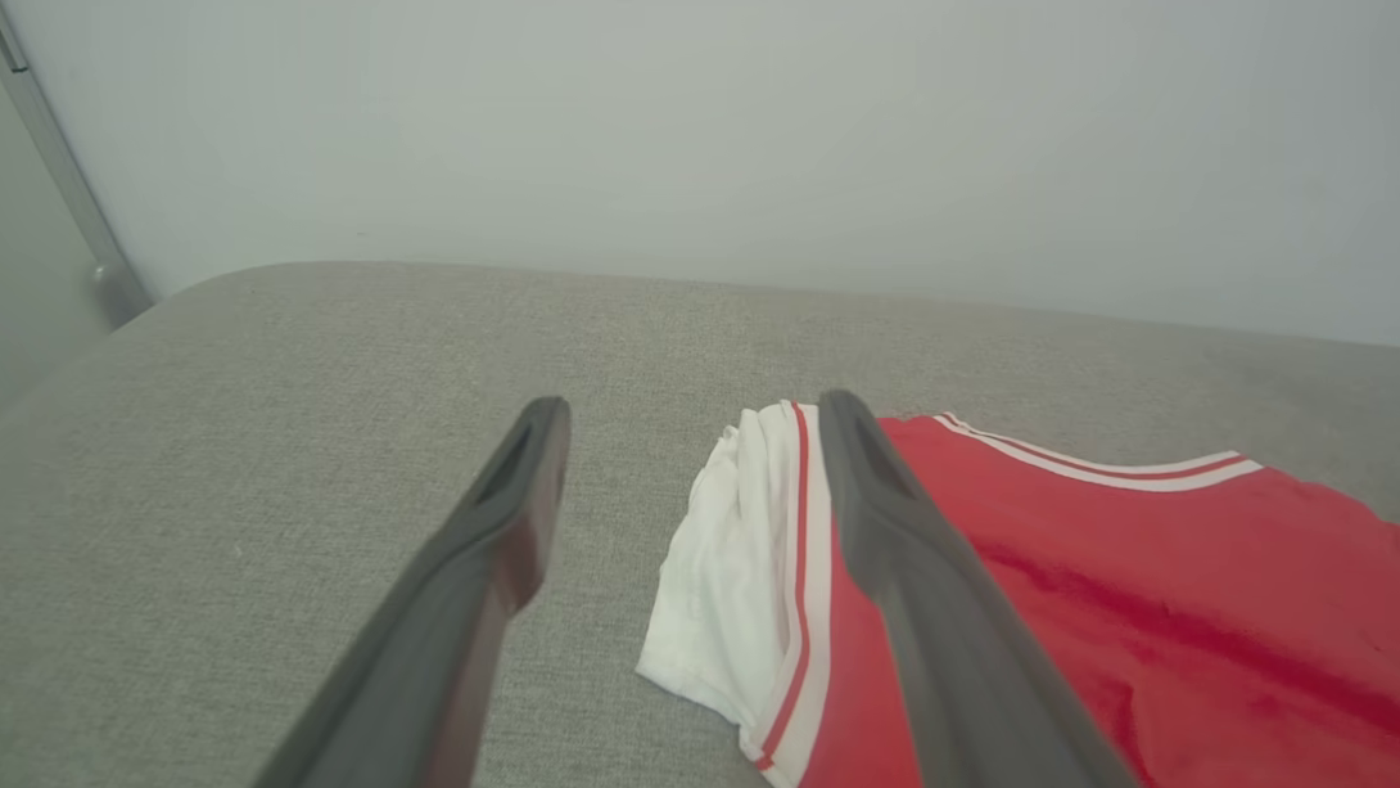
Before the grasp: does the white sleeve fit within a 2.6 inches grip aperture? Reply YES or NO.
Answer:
YES
